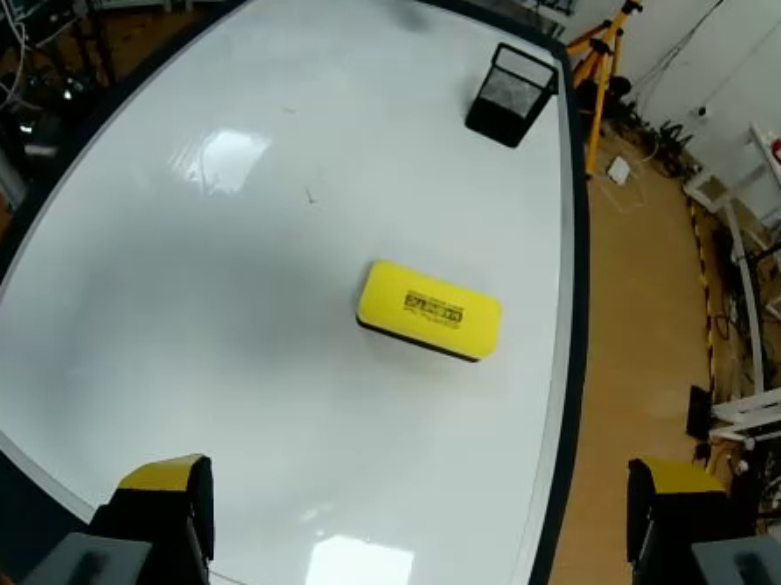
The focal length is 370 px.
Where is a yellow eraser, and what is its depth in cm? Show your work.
Pixel: (408, 305)
Opposite edges: (363, 289), (498, 334)
Apparent span = √((498 − 363)² + (334 − 289)²) = 142 px
Real span ≈ 10.9 cm
Distance from the camera = focal length × real span / apparent span = 370 × 10.9 / 142 = 28.4 cm
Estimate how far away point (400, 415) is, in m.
0.269
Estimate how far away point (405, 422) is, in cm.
26.8
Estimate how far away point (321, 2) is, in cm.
47.3
